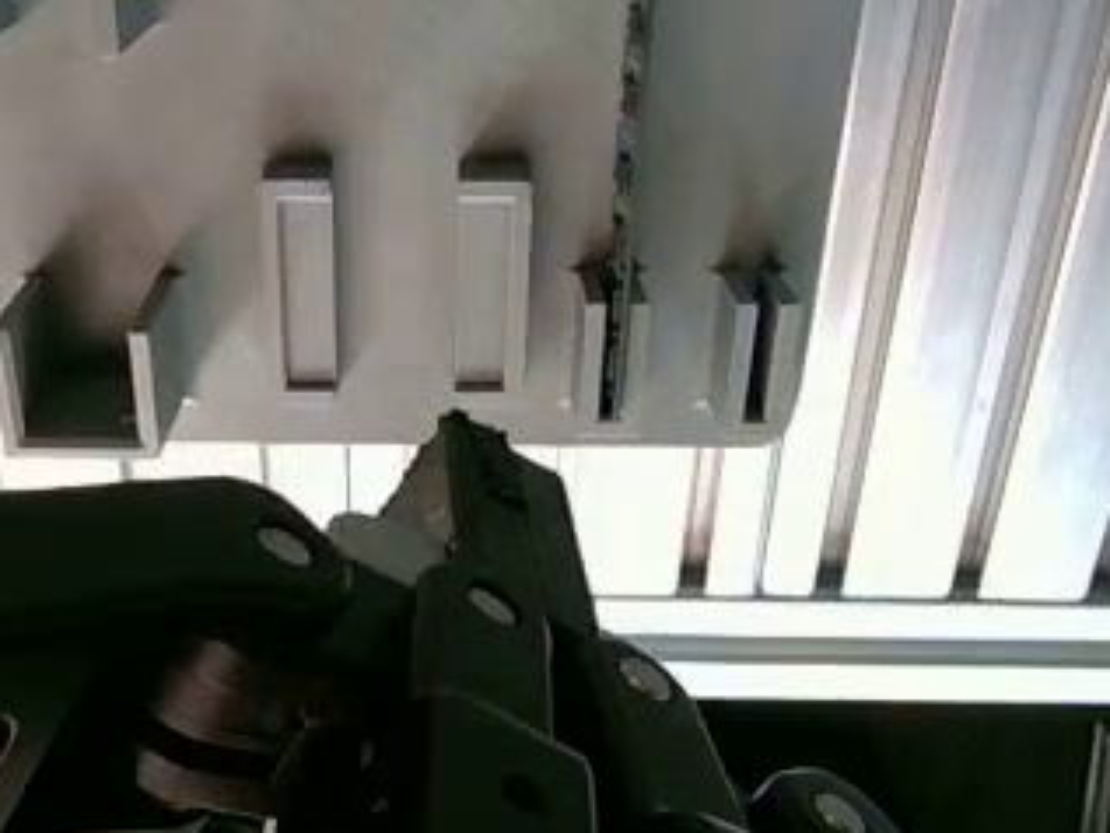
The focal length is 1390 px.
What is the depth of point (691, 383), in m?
0.362
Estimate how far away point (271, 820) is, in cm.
11.4
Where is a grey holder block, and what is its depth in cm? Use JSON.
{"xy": [758, 309], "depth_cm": 32.8}
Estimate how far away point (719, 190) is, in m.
0.336
